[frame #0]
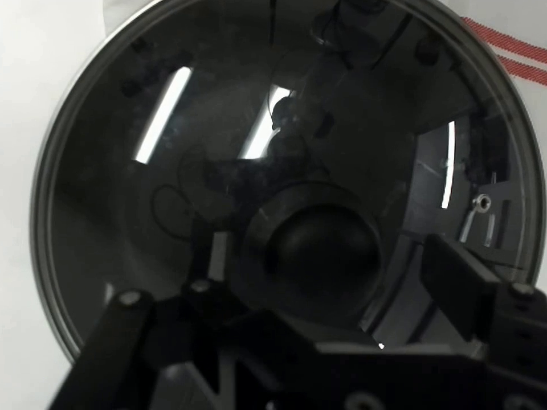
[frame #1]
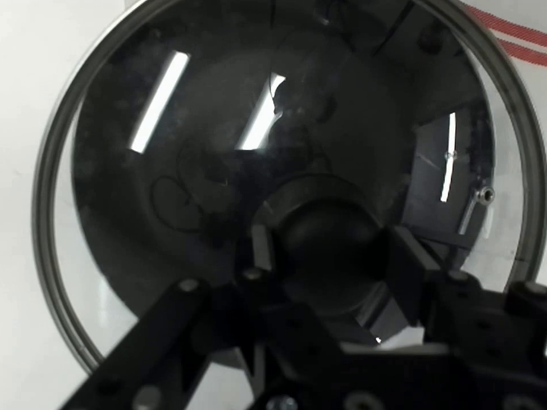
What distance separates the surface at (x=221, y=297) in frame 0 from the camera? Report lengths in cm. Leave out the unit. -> 11.5
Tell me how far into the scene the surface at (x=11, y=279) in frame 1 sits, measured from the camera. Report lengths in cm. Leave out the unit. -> 35.0
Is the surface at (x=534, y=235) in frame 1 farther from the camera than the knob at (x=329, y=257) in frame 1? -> yes
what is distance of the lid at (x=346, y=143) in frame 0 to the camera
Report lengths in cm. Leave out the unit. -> 29.8
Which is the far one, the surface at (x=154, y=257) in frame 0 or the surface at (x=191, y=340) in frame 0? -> surface at (x=154, y=257) in frame 0
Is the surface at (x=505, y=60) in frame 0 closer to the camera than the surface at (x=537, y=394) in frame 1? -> no
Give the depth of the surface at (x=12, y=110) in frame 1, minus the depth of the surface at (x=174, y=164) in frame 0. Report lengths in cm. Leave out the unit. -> 4.3
